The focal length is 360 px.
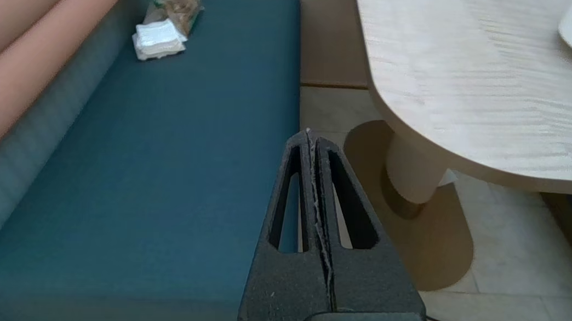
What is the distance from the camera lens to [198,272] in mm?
596

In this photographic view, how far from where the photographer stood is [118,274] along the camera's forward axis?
1.937ft

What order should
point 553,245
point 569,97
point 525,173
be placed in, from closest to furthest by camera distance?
point 525,173
point 569,97
point 553,245

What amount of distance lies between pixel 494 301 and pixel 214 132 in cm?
97.9

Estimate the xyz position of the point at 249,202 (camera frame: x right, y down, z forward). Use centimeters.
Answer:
(-7.2, 8.1, 69.8)

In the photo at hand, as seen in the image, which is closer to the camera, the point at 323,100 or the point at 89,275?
the point at 89,275

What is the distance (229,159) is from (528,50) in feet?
1.835

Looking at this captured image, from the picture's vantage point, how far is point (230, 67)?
102.9 centimetres

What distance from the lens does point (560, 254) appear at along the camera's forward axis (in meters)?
1.216

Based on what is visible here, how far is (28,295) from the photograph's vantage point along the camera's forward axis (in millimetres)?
593

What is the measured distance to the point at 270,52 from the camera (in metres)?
1.094

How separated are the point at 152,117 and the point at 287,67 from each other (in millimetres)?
415

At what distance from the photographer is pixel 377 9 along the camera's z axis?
0.599 m

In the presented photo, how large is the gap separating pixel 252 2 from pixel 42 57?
877mm

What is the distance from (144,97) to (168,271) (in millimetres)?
509

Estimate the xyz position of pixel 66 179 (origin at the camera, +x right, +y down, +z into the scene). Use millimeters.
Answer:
(-457, 40, 728)

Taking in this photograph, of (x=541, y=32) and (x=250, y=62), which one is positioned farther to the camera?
(x=250, y=62)

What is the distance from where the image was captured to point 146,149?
31.18 inches

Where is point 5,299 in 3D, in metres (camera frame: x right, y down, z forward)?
(-0.491, 0.244, 0.609)

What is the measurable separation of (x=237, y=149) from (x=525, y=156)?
0.554 metres

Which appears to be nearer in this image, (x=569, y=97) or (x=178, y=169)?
(x=569, y=97)

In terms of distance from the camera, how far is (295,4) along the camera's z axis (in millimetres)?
1397

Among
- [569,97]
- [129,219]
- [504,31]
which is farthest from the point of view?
[129,219]
